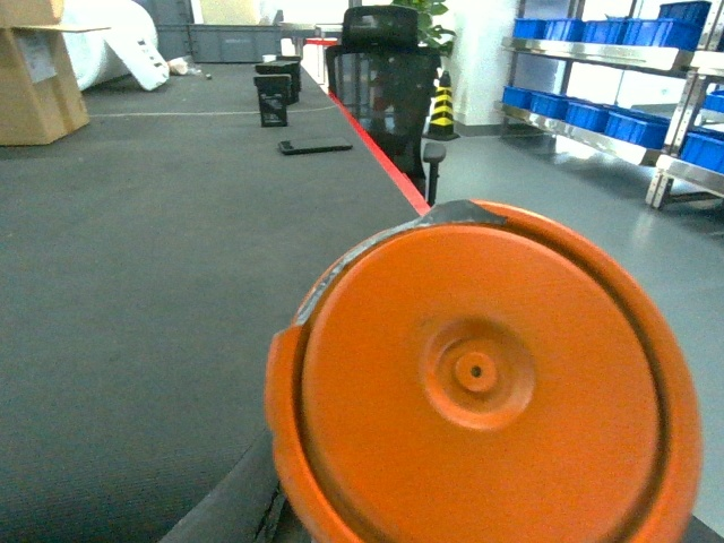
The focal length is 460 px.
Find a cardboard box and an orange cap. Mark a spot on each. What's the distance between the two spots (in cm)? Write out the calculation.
Cardboard box: pixel (41, 98), depth ≈ 107.1 cm
Orange cap: pixel (479, 384), depth ≈ 7.6 cm
Offset in the image plane ≈ 91.6 cm
Depth offset = 107.1 - 7.6 = 99.5 cm
Distance = √(offset in the image plane² + depth offset²) = √(91.6² + 99.5²) = 135.2 cm
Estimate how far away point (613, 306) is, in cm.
7.2
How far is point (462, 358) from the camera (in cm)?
7.7
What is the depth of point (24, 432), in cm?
35.9
